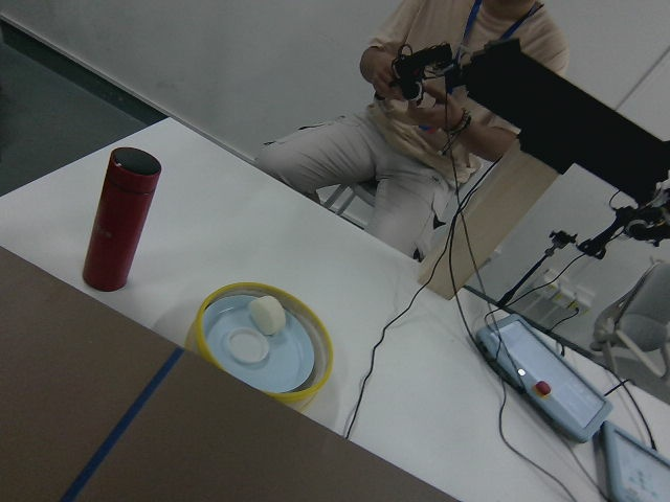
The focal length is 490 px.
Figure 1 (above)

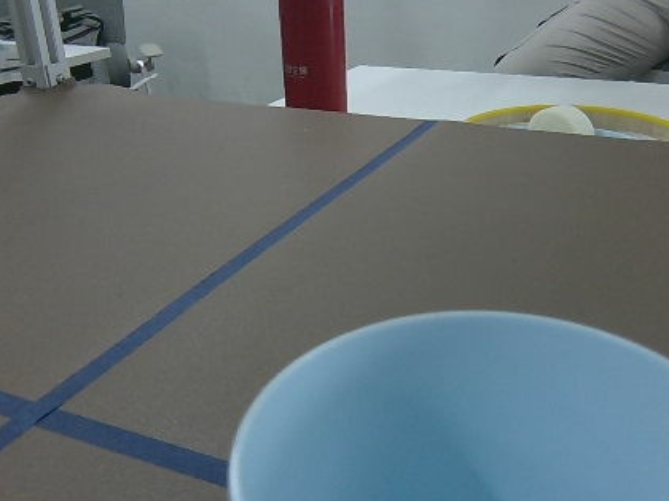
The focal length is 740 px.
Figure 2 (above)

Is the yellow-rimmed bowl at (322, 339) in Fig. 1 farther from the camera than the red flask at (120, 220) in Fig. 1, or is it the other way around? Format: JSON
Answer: {"estimate": "yellow-rimmed bowl"}
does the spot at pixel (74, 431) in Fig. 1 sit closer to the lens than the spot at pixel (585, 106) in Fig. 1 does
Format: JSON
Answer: {"estimate": true}
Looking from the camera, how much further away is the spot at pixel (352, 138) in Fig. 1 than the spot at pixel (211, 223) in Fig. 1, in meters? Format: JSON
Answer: {"estimate_m": 0.487}
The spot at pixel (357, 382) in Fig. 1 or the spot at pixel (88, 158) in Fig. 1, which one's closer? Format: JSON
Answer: {"estimate": "spot at pixel (357, 382) in Fig. 1"}
